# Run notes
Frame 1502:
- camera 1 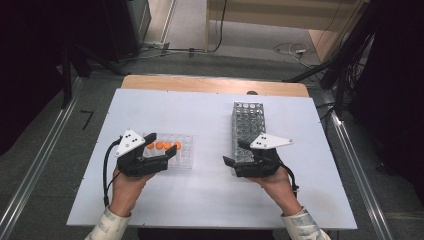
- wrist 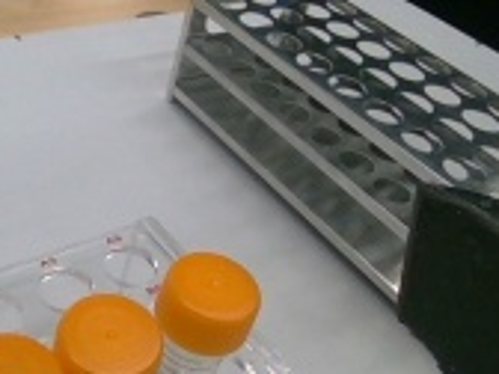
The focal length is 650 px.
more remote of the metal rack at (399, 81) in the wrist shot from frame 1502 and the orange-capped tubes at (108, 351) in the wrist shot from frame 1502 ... the metal rack
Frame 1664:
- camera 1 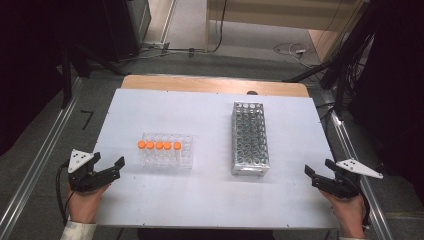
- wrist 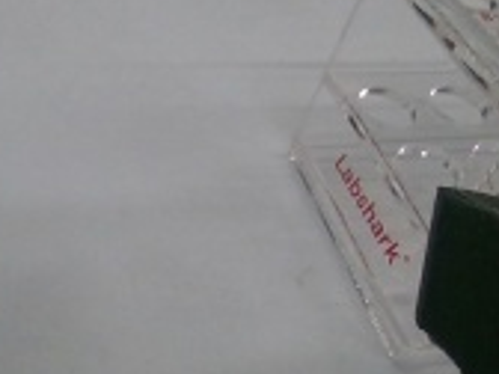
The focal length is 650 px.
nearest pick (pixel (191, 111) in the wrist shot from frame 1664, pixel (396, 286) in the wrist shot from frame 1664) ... pixel (396, 286) in the wrist shot from frame 1664
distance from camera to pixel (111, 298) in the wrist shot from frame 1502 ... 12 centimeters
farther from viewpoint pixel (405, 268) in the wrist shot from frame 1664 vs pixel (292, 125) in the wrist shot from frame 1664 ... pixel (292, 125) in the wrist shot from frame 1664
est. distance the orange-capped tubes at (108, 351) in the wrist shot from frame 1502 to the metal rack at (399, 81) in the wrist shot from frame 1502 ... 27 centimeters
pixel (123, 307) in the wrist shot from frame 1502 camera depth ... 12 centimeters
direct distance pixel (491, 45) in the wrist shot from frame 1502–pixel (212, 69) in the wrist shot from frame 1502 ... 101 centimeters
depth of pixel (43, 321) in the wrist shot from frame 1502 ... 18 centimeters
